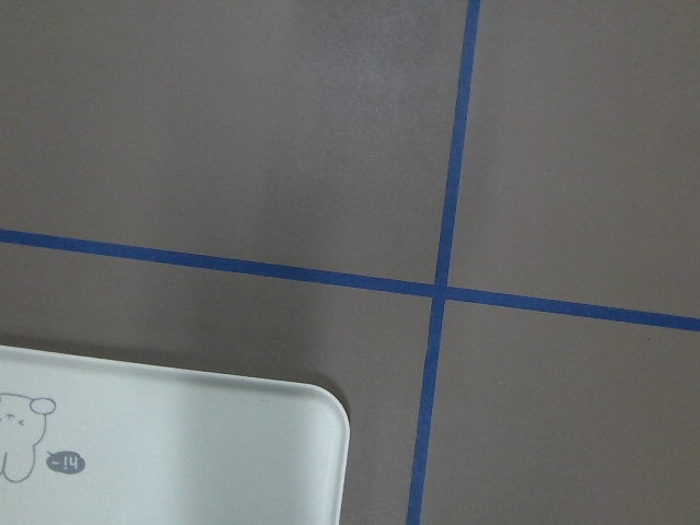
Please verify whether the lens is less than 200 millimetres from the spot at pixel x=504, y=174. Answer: no
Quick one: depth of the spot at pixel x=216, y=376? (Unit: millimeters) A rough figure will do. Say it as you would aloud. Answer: three hundred seventy-six millimetres
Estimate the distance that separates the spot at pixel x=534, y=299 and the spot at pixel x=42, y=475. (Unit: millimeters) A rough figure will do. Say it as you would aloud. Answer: three hundred ninety-one millimetres
